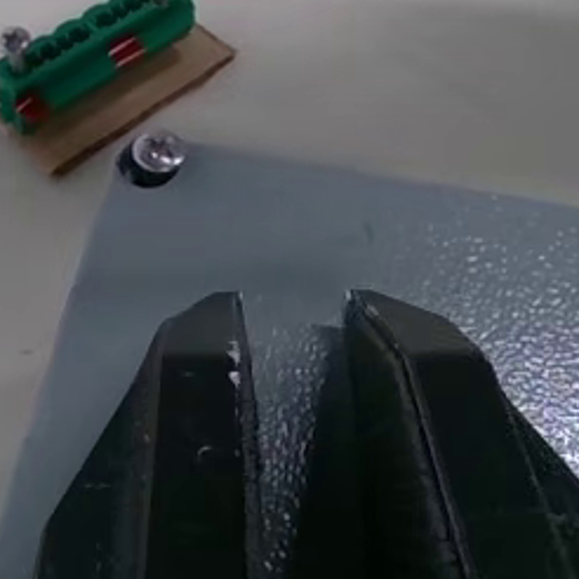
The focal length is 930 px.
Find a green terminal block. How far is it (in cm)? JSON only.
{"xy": [76, 60], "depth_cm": 17.9}
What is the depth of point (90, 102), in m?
0.190
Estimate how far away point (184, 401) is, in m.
0.072
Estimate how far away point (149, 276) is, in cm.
10.6
